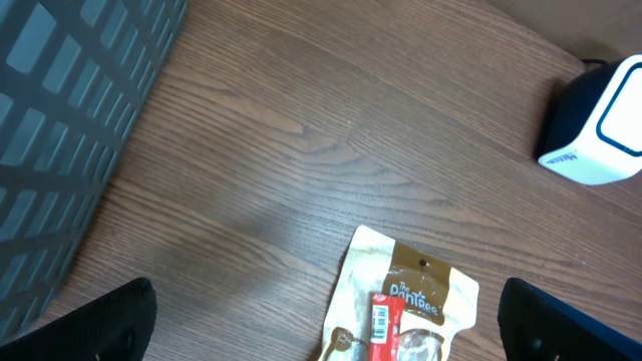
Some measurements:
Input: Where does the packet @ [386, 269] sit laterally compared with the fingertips, in cm? Leave out the unit. Positive means left.
Output: -6.5
Input: Compute the depth of the packet @ [386, 269] in camera coordinates. I need it in cm. Leave out the unit.
Output: 32.4
